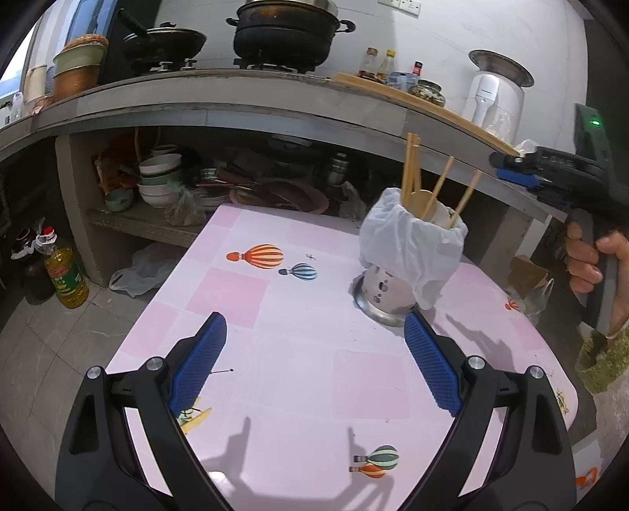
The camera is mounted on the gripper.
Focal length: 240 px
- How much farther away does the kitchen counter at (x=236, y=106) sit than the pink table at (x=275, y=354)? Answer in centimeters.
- 9.1 centimetres
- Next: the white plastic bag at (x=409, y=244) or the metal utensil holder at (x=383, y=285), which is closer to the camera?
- the white plastic bag
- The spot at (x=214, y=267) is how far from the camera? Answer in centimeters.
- 35.8 centimetres
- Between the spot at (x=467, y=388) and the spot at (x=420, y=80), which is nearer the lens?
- the spot at (x=467, y=388)
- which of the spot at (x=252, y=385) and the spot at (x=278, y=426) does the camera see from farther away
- the spot at (x=252, y=385)
